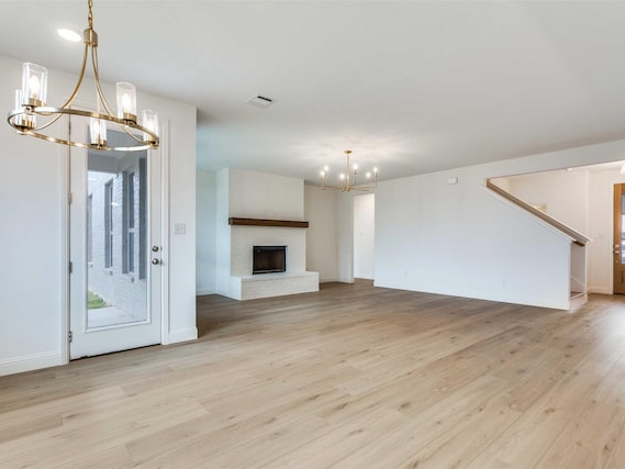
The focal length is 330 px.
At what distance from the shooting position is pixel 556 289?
528 centimetres

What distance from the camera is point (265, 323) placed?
177 inches

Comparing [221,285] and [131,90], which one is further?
[221,285]

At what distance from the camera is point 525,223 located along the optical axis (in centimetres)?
562

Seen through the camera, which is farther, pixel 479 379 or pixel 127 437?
pixel 479 379

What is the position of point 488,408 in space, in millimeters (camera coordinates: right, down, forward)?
(1192, 1175, 2161)

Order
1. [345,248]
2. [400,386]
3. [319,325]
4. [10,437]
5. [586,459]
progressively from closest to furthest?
1. [586,459]
2. [10,437]
3. [400,386]
4. [319,325]
5. [345,248]

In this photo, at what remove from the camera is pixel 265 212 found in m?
7.30

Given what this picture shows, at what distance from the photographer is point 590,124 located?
394 centimetres

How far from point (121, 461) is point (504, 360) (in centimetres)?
307

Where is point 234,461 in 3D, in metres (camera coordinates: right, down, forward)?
(-0.40, 1.16, 1.69)

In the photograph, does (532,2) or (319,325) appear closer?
(532,2)

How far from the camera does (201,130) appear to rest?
453 cm

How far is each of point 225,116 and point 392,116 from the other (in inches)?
79.2

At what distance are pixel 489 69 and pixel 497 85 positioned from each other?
0.34m

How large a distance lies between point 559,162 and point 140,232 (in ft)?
20.3

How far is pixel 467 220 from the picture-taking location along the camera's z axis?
6.37 m

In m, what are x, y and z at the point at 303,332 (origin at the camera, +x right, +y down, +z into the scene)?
(-0.10, 1.20, 4.03)

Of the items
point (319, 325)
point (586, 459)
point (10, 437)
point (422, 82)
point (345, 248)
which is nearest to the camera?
point (586, 459)

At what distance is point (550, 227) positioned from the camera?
5304mm

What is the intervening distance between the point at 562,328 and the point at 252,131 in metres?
4.83

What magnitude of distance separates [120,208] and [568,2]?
13.2 feet

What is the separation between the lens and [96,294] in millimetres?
3222
